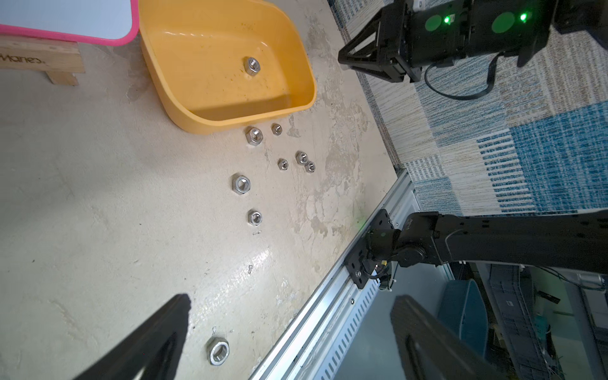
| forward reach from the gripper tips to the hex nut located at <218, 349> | 8.6 cm |
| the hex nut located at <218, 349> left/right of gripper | Left |
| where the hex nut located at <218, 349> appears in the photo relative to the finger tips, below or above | Below |
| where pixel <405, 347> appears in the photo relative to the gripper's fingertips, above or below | Below |
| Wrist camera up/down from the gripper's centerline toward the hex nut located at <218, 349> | Down |
